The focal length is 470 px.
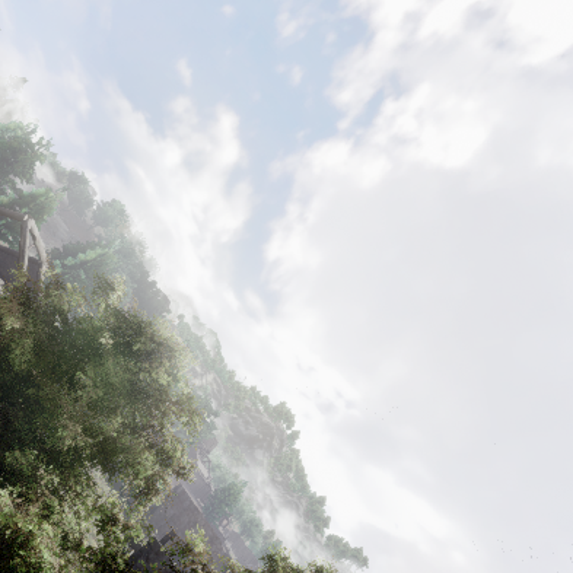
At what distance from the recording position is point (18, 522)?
5397mm

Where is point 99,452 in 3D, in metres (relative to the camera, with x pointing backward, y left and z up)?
(-12.22, 5.22, -4.49)

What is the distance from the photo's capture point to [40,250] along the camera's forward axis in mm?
25654

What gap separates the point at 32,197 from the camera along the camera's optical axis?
3188cm

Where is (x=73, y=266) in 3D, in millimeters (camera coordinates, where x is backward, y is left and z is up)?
(-41106, 20334, 1941)

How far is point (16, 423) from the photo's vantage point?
406 inches

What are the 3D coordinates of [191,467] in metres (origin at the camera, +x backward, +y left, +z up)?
(-12.88, 2.82, -5.00)

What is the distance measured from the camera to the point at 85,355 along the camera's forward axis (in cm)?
1250

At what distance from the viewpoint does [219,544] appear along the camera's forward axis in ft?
152

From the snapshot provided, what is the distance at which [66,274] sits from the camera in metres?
41.5

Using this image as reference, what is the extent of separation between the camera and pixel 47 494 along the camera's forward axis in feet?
29.5

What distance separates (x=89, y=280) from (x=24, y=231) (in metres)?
25.4

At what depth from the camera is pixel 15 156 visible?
125ft
